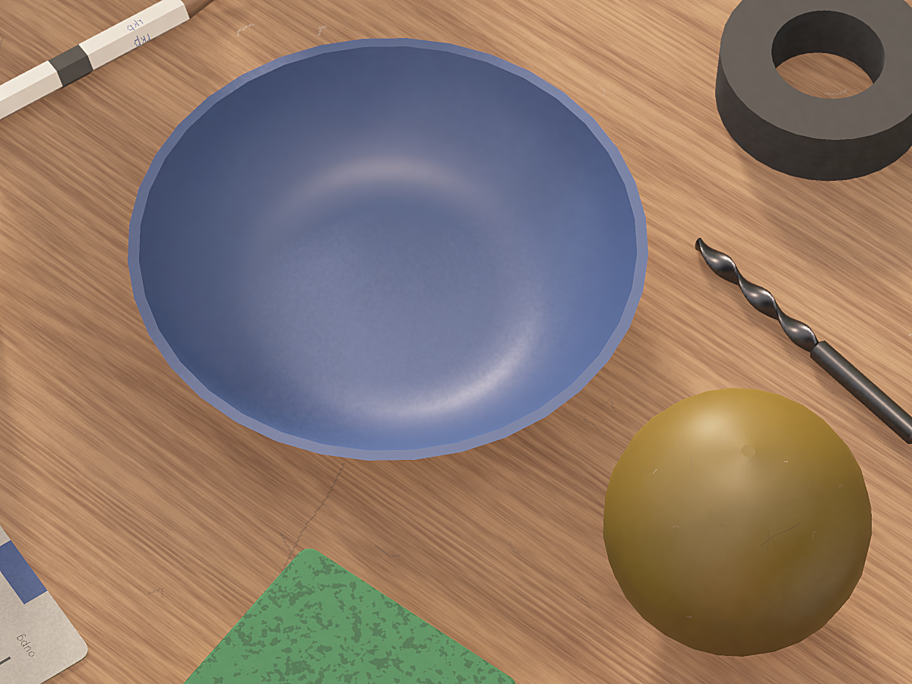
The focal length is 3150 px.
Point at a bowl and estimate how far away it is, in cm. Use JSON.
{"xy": [387, 248], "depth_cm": 86.6}
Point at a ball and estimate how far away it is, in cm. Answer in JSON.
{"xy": [737, 522], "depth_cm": 75.1}
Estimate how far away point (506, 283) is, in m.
0.860
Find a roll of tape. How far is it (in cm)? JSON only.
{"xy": [802, 118], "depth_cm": 87.4}
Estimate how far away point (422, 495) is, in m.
0.827
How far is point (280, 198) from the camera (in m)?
0.873
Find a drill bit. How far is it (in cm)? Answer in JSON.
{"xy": [813, 346], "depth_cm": 84.8}
